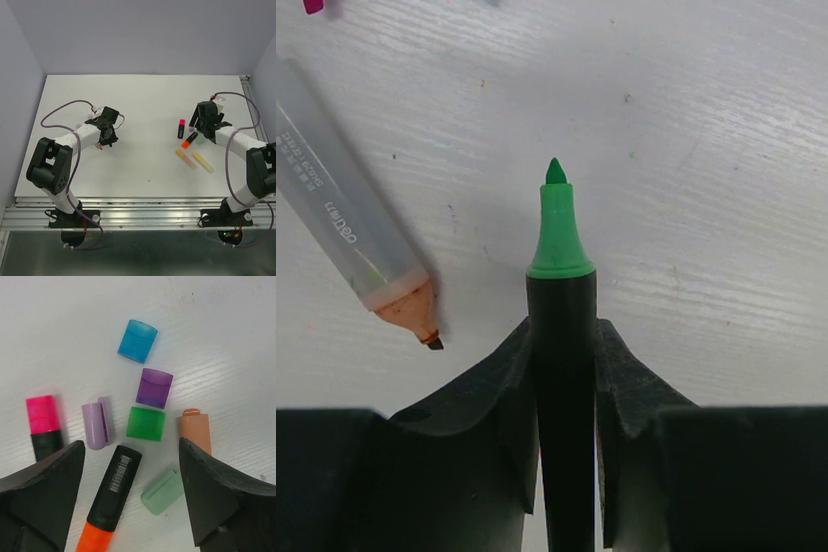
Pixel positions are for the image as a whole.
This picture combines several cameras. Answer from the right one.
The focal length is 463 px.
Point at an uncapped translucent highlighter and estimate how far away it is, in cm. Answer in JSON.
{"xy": [330, 204], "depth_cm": 13.9}
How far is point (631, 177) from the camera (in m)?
0.157
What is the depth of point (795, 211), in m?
0.167
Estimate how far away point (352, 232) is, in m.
0.143
